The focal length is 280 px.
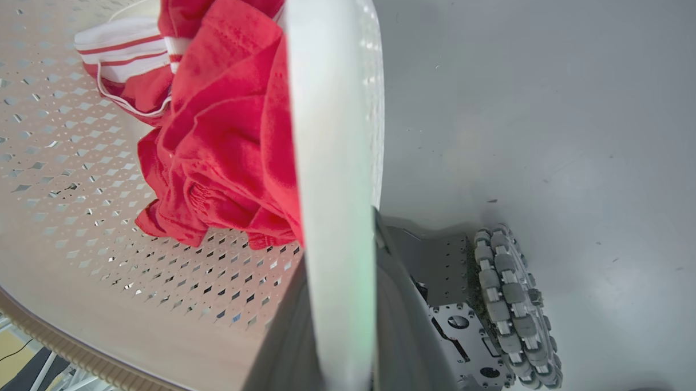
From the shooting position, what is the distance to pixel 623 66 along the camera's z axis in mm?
333

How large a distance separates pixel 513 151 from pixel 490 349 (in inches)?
11.27

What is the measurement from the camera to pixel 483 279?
0.374m

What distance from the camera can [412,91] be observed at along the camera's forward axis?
420 millimetres

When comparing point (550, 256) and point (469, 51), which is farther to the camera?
point (550, 256)

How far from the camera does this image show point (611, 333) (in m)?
0.530

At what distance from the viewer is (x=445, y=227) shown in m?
0.519

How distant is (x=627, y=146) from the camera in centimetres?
37.5

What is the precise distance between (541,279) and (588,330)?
0.161 metres

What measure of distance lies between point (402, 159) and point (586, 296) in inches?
17.05

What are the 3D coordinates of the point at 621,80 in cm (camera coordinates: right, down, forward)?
(34.2, -14.3, 34.1)

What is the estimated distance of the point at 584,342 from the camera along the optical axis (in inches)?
21.97

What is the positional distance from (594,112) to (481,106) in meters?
0.142

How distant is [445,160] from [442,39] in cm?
17.6

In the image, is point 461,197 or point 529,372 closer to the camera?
point 529,372

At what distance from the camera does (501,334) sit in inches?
13.60

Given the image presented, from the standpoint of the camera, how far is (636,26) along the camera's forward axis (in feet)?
1.008

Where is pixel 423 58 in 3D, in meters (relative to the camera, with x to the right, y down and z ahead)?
(0.105, -0.191, 0.393)

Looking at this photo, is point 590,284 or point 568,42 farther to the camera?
point 590,284

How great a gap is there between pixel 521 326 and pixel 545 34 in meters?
0.360

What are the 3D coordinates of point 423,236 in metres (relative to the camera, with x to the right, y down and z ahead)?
(0.144, 0.080, 0.545)
